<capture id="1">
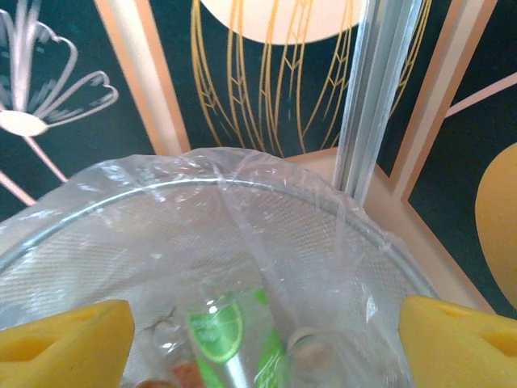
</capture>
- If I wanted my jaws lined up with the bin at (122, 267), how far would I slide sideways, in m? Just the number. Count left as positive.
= +0.10
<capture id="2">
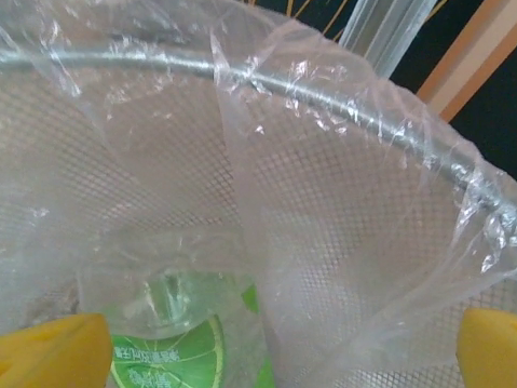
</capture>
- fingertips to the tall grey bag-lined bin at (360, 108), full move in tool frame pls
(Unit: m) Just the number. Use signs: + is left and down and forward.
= [-0.02, -0.03, +0.05]
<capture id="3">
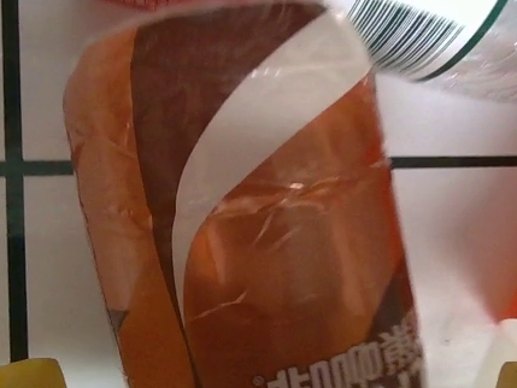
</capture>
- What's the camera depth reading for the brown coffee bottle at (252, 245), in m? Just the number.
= 0.07
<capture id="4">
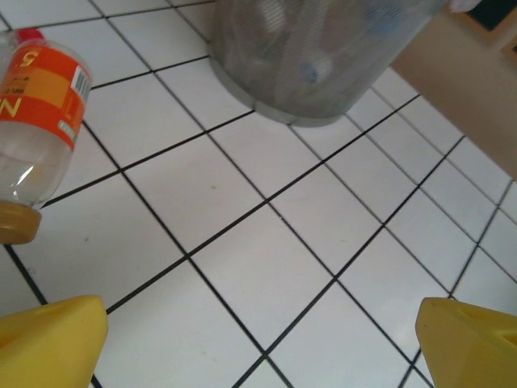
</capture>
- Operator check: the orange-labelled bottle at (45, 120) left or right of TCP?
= left
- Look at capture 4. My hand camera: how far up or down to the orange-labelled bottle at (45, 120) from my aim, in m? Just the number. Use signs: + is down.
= -0.02
